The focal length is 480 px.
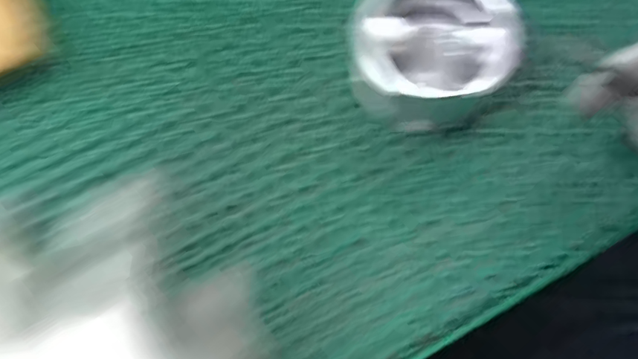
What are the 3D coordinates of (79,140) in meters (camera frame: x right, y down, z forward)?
(-0.137, -0.023, 0.295)

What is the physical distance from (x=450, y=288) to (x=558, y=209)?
0.077 metres

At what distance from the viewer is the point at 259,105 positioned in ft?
0.965

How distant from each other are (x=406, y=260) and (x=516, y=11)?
143mm

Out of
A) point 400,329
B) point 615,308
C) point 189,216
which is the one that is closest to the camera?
point 400,329

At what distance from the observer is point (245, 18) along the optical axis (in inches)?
12.26

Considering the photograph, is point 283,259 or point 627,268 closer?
point 283,259

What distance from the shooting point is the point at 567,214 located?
0.259 metres

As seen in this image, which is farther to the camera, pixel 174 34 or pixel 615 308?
pixel 615 308

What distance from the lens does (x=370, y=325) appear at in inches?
9.98

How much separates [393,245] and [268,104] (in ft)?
0.367

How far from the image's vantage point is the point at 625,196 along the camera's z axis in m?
0.259

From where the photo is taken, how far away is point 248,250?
273 millimetres

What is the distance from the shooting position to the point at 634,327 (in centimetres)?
38.3

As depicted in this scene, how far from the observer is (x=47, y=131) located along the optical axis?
29.9 centimetres

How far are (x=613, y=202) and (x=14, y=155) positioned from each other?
1.112 ft

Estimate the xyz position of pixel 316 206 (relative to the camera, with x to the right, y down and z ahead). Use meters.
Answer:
(-0.001, 0.015, 0.276)

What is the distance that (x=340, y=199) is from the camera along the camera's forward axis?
0.904 feet

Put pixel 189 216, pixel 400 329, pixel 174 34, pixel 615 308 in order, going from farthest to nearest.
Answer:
pixel 615 308 > pixel 174 34 > pixel 189 216 > pixel 400 329

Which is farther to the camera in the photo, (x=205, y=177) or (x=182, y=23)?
(x=182, y=23)

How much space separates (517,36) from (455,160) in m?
0.074

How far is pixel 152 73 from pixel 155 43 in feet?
0.067

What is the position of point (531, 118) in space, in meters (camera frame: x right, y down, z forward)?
(0.126, -0.036, 0.277)
